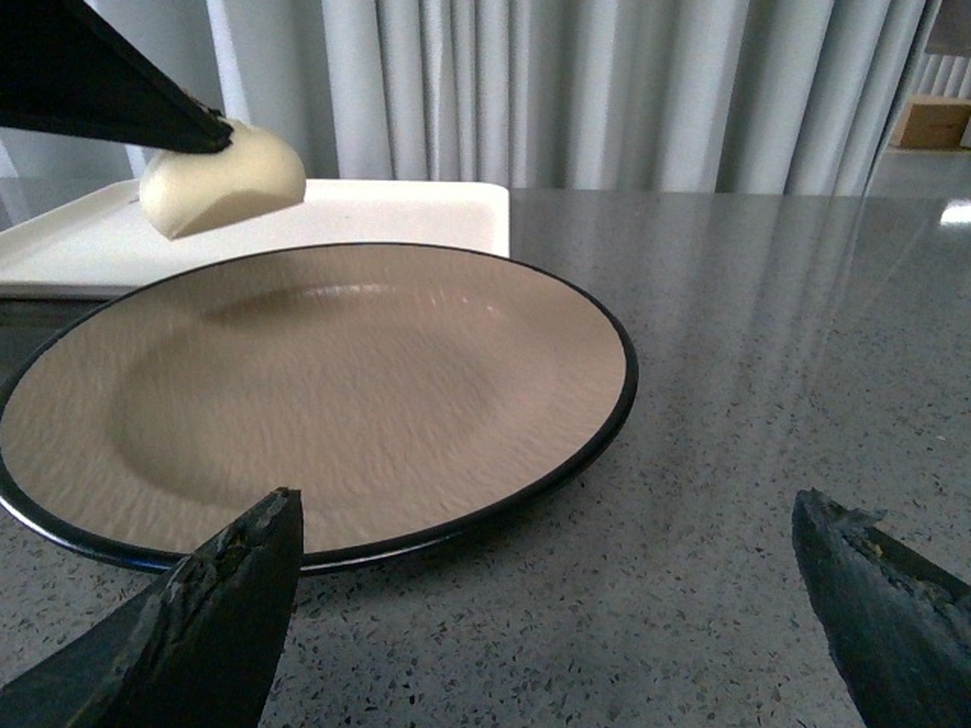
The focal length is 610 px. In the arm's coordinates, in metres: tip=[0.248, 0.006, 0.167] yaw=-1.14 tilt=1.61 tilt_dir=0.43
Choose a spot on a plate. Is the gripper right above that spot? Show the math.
Plate: at (416, 385)
Where the gripper would land: below the image
Offset right in the image ≈ -0.040 m
Offset up in the image ≈ 0.149 m
Image right, in the arm's axes = (cos(yaw), sin(yaw)) = (cos(-1.14), sin(-1.14)) = (0.418, -0.909)
Image up, in the arm's axes = (-sin(yaw), cos(yaw)) = (0.909, 0.418)
Move = offset right · image right + offset up · image up = -0.040 · (0.418, -0.909) + 0.149 · (0.909, 0.418) = (0.119, 0.099) m
New position = tip + move = (0.248, 0.006) + (0.119, 0.099) = (0.367, 0.105) m
Length of the move = √(0.119² + 0.099²) = 0.155 m
Lined up (within 0.02 m)? 0.155 ≥ 0.02, so no
